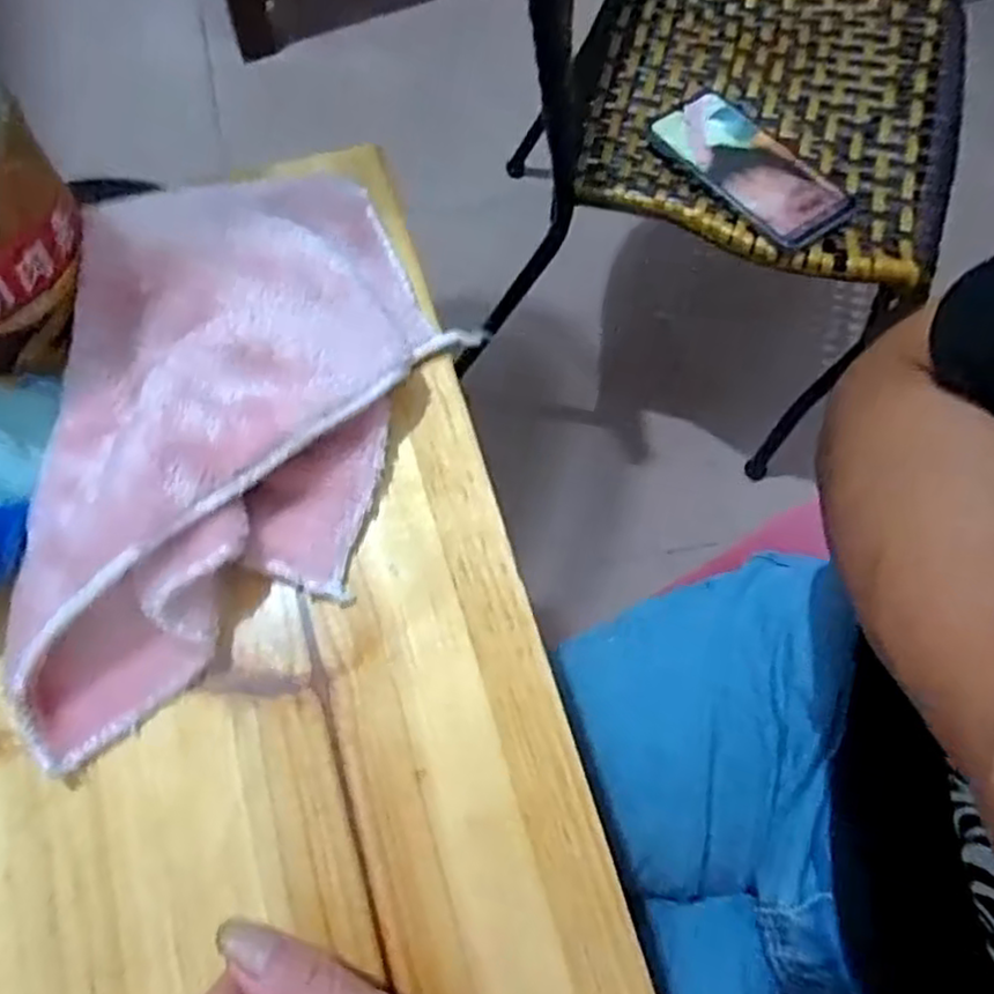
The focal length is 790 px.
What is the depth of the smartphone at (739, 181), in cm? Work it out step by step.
Edges: (674, 109), (830, 232)
Real size across the line of sight ≈ 15.8 cm
Apparent size = √((830 − 674)² + (232 − 109)²) = 199 px
Depth = focal length × real size / apparent size = 790 × 15.8 / 199 = 62.7 cm
